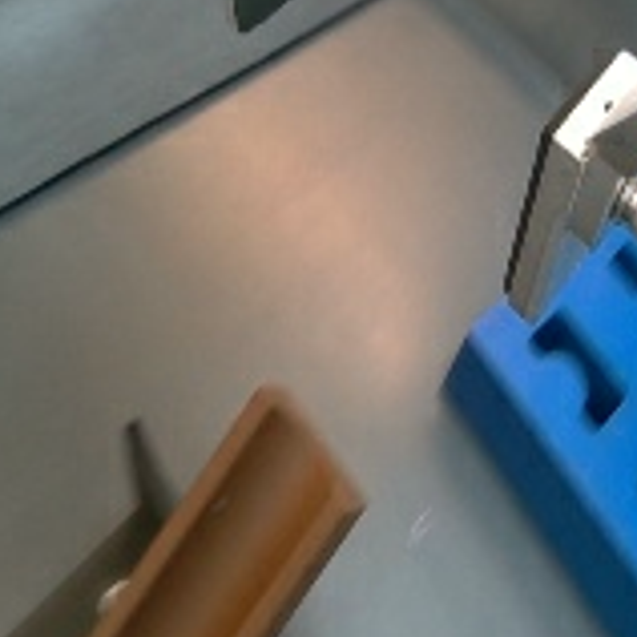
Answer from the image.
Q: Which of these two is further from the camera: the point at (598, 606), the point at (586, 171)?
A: The point at (598, 606)
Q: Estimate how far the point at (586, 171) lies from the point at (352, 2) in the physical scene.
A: 17.8 inches
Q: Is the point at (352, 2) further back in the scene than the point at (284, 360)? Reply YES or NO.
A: YES
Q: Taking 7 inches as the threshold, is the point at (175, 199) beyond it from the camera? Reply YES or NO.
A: YES
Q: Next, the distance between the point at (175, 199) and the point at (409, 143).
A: 6.9 inches
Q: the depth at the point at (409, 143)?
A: 18.3 inches
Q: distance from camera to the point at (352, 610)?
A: 12.6 inches
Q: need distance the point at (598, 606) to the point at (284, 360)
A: 7.7 inches
